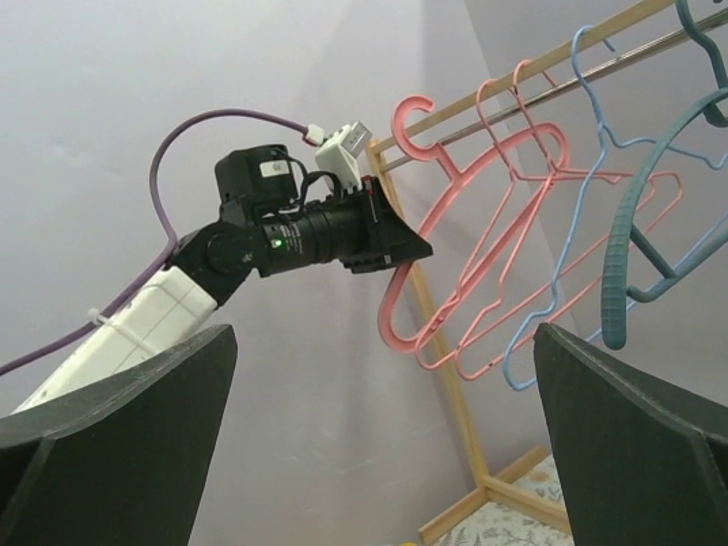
Estimate the camera's range to the spot at pixel (541, 345). I need it in inches. Round it. Return JSON.

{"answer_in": 6}

Please estimate how far the spot at pixel (541, 345) lies from the spot at pixel (71, 466). I need it in inches. Round it. Return JSON.

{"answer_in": 4}

Has the spot at pixel (481, 404) got more than 70 inches of space between it and the camera? Return JSON.

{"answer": false}

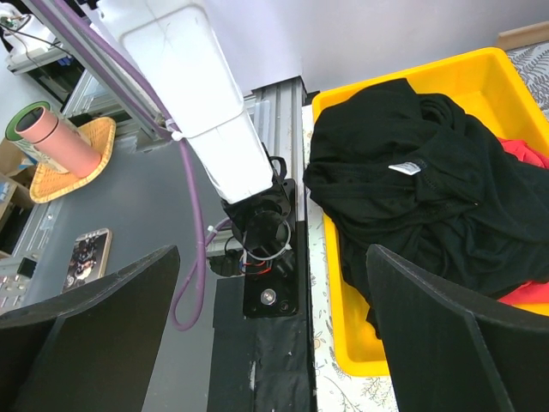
Estimate the camera's range to the spot at pixel (410, 374). I need it in inches. Round it. Return JSON.

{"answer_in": 4}

Please estimate how far the spot at pixel (364, 21) lies from the spot at pixel (399, 291). I need it in inches. Round it. Return JSON.

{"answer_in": 21}

Has the spot at pixel (399, 291) got more than 2 inches of space between it and the camera? Return JSON.

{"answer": true}

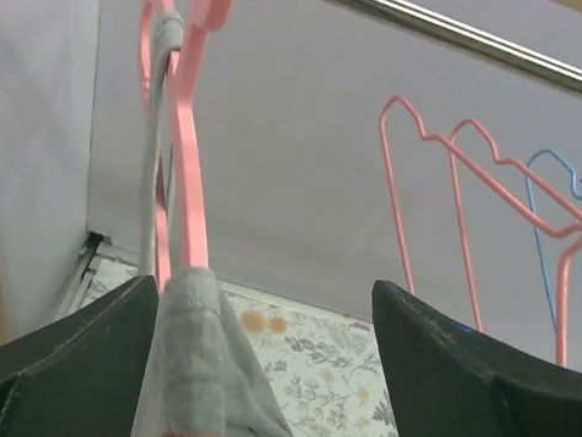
Estimate the camera's range to the spot at pixel (59, 313). I need it in inches. Round it. Return JSON.

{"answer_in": 25}

Please estimate how far the spot at pixel (340, 127) lies from the spot at pixel (59, 313). I need it in inches. Round it. Return JSON.

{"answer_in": 18}

Has the spot at pixel (230, 258) got more than 20 inches of space between it and the camera? Return JSON.

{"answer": true}

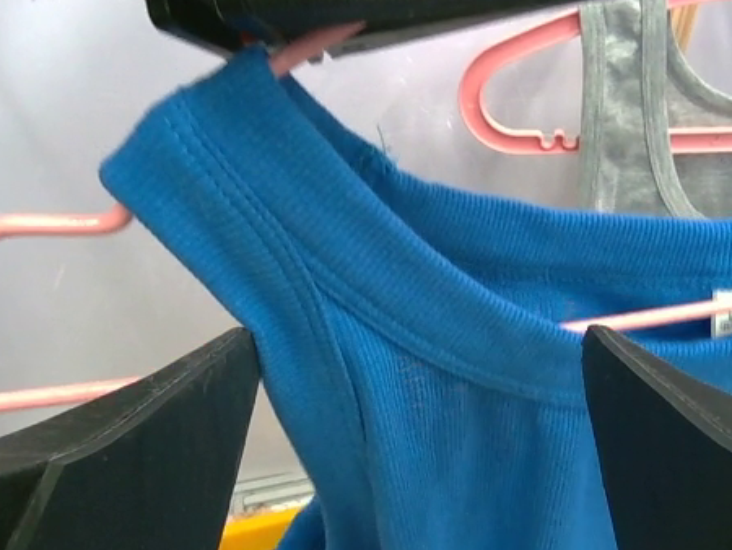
Estimate the camera's range to the spot at pixel (104, 427). I need it in inches. Round it. Return JSON.

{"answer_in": 4}

Please estimate how far the spot at pixel (104, 427) lies from the spot at pixel (404, 212). I need it in inches. Round it. Return JSON.

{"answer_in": 3}

Has the spot at pixel (627, 405) got more than 3 inches of space between it and the camera? Return JSON.

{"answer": true}

